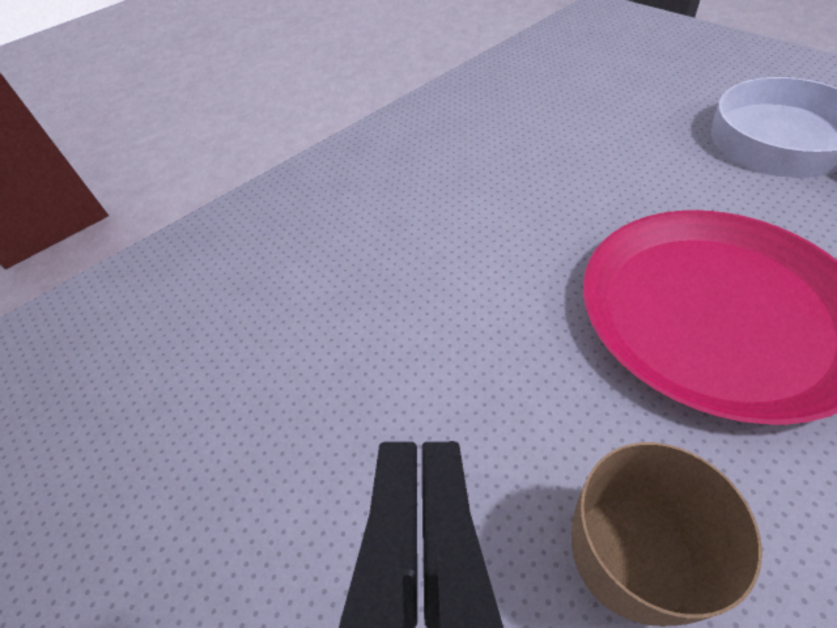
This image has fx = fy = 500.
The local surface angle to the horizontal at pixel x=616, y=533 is 0°.
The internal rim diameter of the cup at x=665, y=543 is 0.077 metres.
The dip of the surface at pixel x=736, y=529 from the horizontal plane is 89°.
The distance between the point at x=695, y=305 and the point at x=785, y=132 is 0.279 metres.
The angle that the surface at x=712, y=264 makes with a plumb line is 90°.
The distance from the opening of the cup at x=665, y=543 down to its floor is 0.071 metres.
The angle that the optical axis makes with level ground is 52°.
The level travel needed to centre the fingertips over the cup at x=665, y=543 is 0.108 metres.
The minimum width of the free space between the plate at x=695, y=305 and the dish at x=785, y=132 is 0.096 metres.
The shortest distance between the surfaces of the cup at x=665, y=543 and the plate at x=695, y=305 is 0.066 metres.
